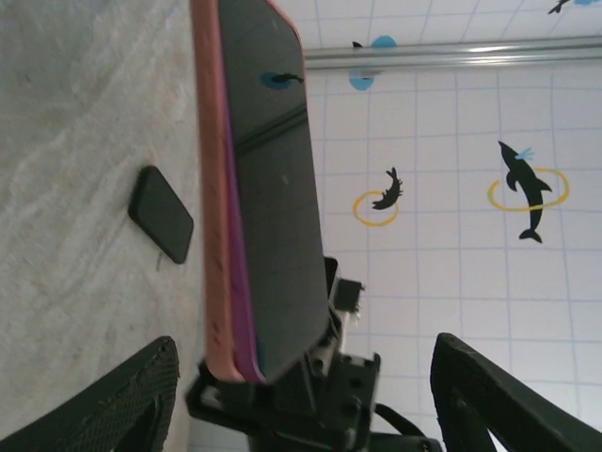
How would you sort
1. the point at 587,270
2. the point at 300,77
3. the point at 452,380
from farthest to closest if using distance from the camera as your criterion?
the point at 587,270, the point at 300,77, the point at 452,380

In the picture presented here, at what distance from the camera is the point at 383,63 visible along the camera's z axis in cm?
69.1

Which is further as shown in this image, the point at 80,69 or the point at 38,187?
the point at 80,69

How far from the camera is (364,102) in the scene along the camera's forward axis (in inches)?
27.86

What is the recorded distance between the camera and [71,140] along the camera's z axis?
31.9 cm

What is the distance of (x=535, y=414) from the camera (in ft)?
0.186

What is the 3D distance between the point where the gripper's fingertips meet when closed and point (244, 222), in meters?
0.049

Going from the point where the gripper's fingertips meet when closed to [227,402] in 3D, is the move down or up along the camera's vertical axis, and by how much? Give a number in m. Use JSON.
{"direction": "down", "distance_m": 0.055}

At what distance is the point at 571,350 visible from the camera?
599 mm

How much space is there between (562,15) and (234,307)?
29.66 inches

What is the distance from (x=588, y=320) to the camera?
60.2 centimetres

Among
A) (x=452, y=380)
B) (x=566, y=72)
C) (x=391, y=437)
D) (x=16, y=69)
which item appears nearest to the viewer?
(x=452, y=380)

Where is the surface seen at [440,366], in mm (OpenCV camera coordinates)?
(34, 34, 89)

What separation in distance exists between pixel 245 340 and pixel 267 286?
21mm

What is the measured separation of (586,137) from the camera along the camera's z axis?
64.7cm

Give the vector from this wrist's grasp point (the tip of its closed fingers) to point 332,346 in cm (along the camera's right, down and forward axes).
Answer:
(1.7, 3.3, 11.1)

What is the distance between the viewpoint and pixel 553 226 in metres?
0.631

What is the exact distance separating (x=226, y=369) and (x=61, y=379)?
272mm

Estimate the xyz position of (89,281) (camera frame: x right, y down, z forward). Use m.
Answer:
(-0.199, 0.050, 0.346)

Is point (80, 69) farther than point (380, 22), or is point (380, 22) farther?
point (380, 22)

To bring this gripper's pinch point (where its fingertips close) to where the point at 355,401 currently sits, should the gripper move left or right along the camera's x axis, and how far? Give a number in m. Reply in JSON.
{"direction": "right", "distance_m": 0.026}

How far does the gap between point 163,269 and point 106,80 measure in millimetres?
236

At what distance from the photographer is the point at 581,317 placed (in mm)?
604

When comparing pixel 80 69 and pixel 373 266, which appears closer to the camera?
pixel 80 69

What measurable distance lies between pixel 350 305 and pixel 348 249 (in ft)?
1.354

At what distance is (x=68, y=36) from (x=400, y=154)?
535 mm

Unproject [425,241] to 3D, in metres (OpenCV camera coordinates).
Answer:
(0.223, 0.024, 0.654)
